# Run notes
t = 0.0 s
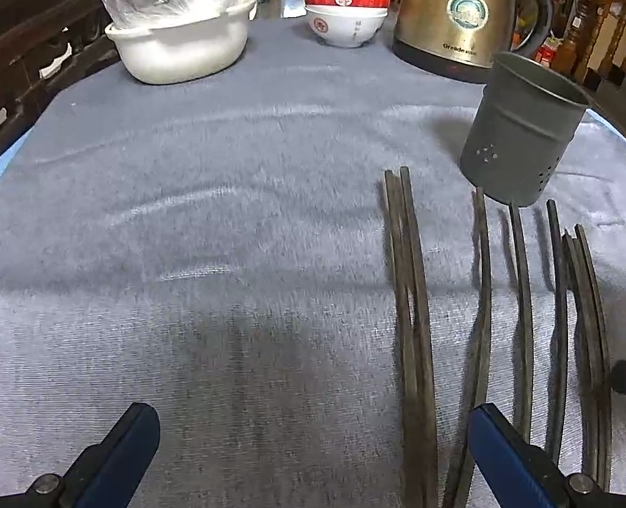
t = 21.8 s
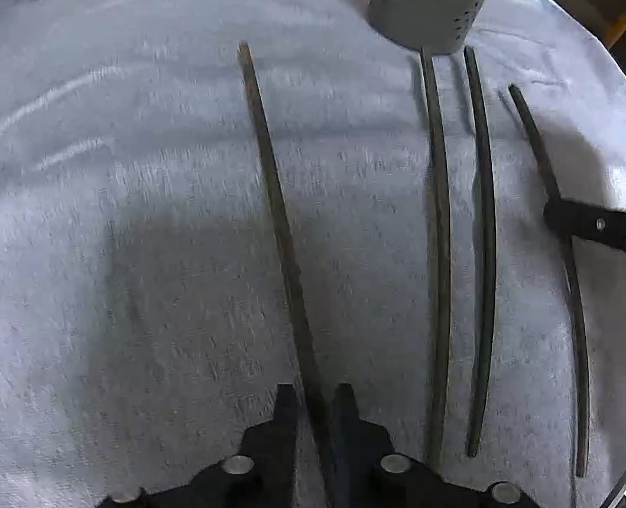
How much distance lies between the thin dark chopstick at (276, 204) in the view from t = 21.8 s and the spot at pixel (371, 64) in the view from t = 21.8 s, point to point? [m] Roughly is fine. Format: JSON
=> {"value_m": 0.13}
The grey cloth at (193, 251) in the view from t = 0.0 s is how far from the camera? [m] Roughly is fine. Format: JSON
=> {"value_m": 0.21}
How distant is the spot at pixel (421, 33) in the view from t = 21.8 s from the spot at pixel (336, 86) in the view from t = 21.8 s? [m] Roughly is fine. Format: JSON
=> {"value_m": 0.08}
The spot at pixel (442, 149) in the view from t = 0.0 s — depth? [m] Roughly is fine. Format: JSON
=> {"value_m": 0.29}
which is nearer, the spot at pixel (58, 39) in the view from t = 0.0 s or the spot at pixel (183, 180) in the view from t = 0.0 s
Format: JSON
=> {"value": "spot at pixel (183, 180) in the view from t = 0.0 s"}
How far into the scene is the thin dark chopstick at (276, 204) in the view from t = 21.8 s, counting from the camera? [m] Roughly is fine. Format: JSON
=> {"value_m": 0.16}
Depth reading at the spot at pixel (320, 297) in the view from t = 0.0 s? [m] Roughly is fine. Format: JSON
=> {"value_m": 0.19}
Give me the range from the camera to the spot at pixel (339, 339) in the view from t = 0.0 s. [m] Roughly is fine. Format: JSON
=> {"value_m": 0.18}
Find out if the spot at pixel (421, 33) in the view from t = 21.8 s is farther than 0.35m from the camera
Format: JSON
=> {"value": false}
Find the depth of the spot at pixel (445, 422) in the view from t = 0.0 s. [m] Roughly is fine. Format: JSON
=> {"value_m": 0.15}
